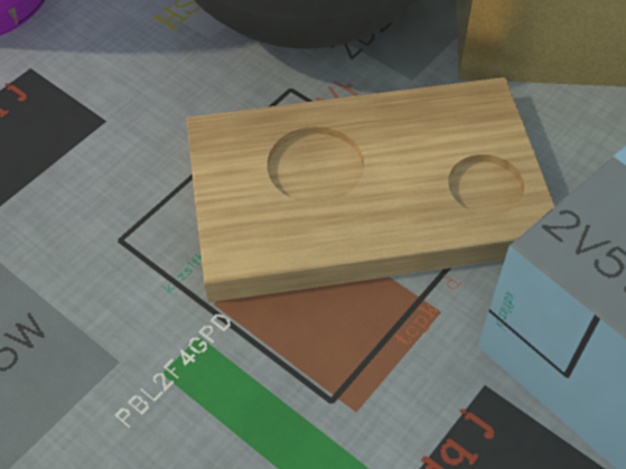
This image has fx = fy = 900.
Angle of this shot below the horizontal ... 56°
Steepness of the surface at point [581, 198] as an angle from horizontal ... 0°
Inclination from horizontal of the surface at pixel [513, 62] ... 90°
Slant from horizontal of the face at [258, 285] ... 90°
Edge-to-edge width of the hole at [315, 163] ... 33 millimeters
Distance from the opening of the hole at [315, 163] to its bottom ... 4 millimeters
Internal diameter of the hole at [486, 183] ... 25 millimeters
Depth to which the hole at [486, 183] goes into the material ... 4 millimeters
